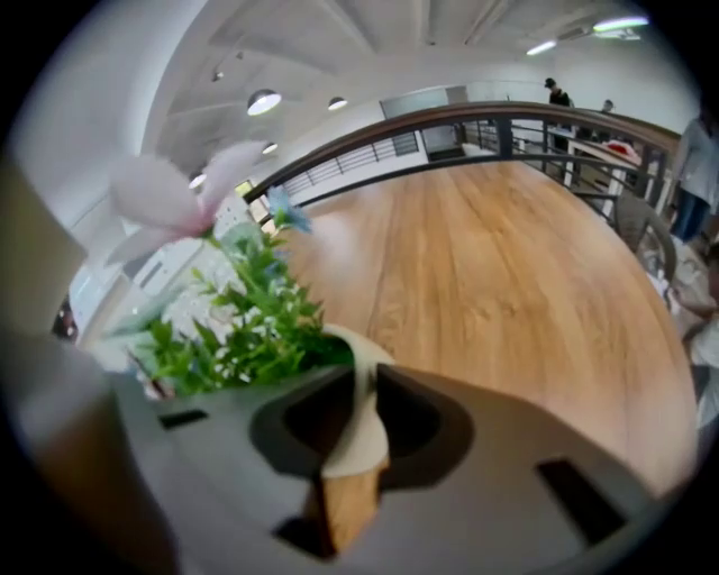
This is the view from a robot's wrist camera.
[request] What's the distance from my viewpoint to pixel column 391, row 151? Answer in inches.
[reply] 198.6
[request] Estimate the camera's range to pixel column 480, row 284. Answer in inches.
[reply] 7.5
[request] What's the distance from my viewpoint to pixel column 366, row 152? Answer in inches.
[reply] 205.5
